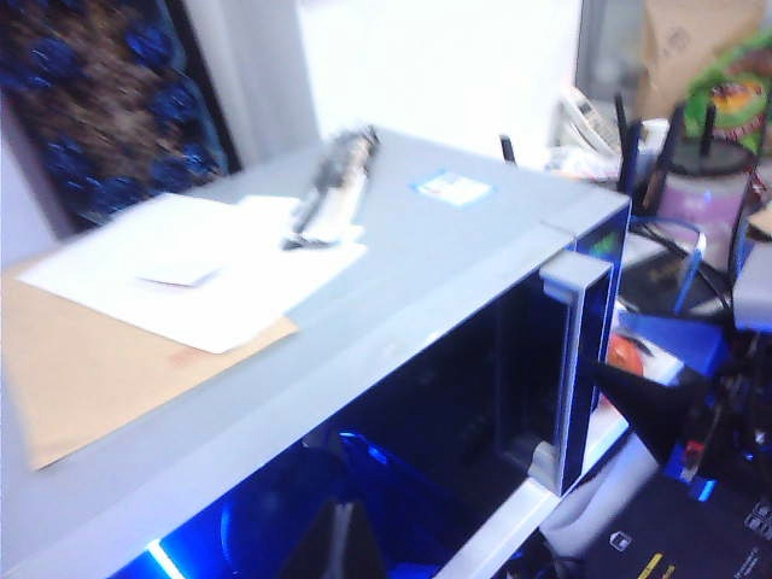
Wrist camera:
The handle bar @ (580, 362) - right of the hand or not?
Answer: Yep.
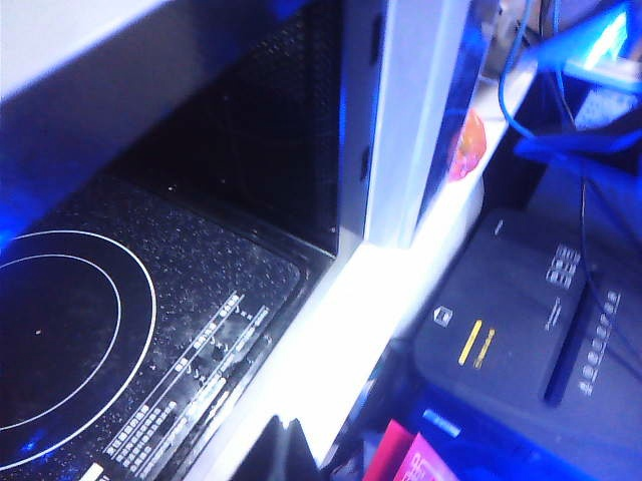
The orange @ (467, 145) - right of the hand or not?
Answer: Yep.
